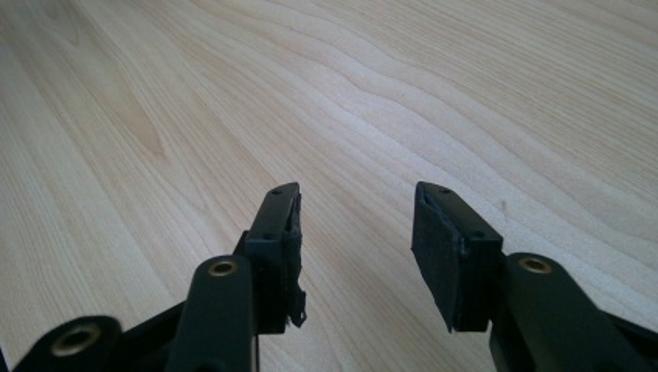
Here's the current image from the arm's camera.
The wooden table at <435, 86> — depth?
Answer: 18.1cm.
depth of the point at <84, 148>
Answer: 21.2cm.
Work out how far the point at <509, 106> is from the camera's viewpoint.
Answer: 16.9cm.
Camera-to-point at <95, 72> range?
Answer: 23.9cm.
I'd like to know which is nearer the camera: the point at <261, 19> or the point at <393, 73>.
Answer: The point at <393, 73>.
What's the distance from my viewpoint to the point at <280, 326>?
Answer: 7.6cm.
